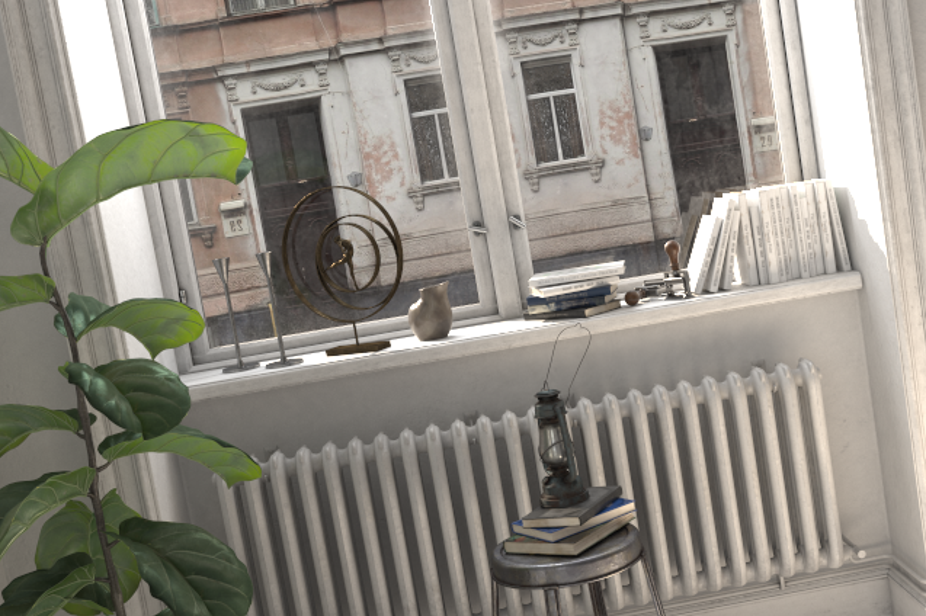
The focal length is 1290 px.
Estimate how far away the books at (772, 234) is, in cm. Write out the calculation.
Endpoints: (768, 186), (778, 282)
Physical span ~ 25.6 cm
Span in the image = sqrt((778 - 768)**2 + (282 - 186)**2) = 97 px
Distance from the camera = focal length * physical span / span in the image = 1290 * 25.6 / 97 = 340.5 cm
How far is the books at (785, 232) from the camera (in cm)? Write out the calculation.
Endpoints: (778, 185), (790, 279)
Physical span ~ 25.3 cm
Span in the image = sqrt((790 - 778)**2 + (279 - 185)**2) = 95 px
Distance from the camera = focal length * physical span / span in the image = 1290 * 25.3 / 95 = 343.5 cm
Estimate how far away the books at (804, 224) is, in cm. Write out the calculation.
Endpoints: (800, 182), (812, 276)
Physical span ~ 25.5 cm
Span in the image = sqrt((812 - 800)**2 + (276 - 182)**2) = 95 px
Distance from the camera = focal length * physical span / span in the image = 1290 * 25.5 / 95 = 346.3 cm
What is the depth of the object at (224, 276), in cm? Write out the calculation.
Endpoints: (229, 257), (240, 371)
Physical span ~ 29.5 cm
Span in the image = sqrt((240 - 229)**2 + (371 - 257)**2) = 115 px
Distance from the camera = focal length * physical span / span in the image = 1290 * 29.5 / 115 = 330.9 cm
